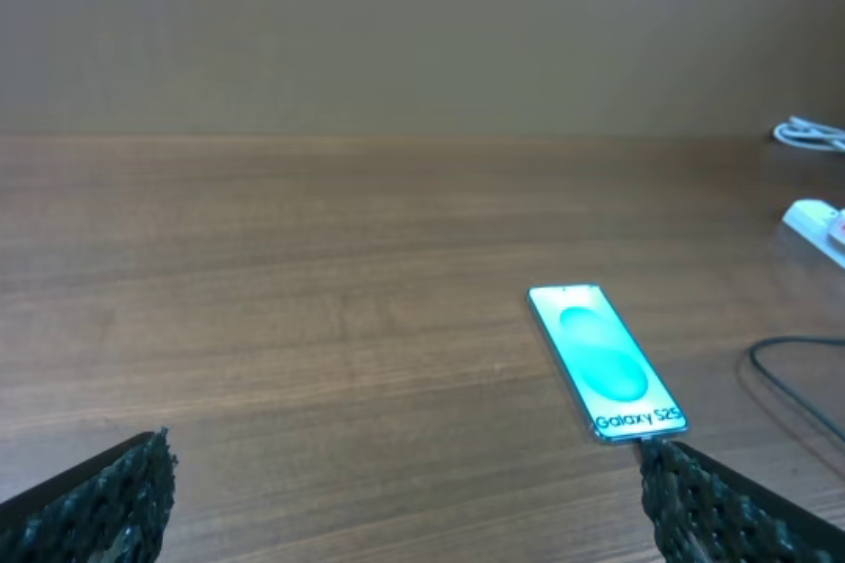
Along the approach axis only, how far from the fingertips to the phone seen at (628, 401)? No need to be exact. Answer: Estimated 213 mm.
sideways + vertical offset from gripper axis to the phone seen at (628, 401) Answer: It's 148 mm right and 159 mm down.
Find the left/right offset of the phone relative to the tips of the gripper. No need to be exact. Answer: 148 mm right.
